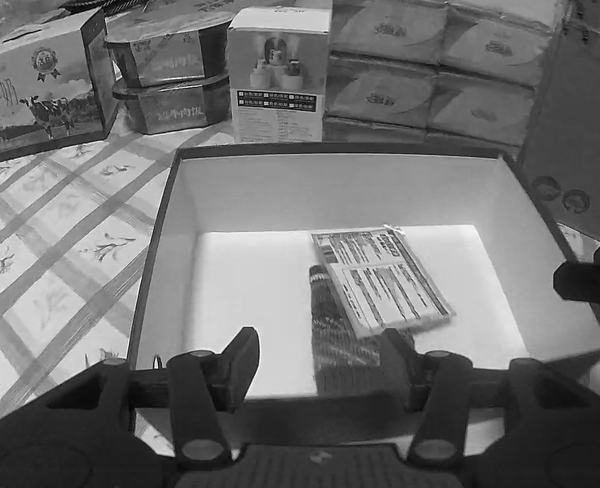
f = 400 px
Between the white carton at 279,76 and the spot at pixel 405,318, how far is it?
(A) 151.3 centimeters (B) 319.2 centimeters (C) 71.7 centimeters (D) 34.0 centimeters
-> (D) 34.0 centimeters
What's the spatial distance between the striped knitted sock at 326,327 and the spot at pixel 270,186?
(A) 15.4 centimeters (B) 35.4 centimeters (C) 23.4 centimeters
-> (A) 15.4 centimeters
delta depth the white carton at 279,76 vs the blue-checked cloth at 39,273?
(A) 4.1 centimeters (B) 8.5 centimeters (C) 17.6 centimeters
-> (B) 8.5 centimeters
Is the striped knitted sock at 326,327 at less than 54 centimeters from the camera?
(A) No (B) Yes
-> (B) Yes
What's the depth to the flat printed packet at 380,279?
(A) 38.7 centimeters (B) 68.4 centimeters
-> (A) 38.7 centimeters
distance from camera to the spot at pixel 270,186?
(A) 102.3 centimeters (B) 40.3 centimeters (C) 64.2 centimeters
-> (B) 40.3 centimeters
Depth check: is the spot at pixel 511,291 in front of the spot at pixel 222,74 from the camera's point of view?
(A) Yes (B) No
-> (A) Yes
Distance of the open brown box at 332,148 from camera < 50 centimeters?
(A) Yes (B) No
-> (A) Yes
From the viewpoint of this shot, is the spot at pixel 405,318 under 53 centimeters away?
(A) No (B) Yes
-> (B) Yes
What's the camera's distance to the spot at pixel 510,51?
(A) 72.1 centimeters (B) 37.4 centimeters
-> (B) 37.4 centimeters
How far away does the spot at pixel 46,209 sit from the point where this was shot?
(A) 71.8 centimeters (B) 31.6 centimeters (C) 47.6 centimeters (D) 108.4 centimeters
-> (C) 47.6 centimeters
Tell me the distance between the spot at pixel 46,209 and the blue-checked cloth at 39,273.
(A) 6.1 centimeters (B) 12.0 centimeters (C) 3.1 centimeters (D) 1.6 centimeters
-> (B) 12.0 centimeters
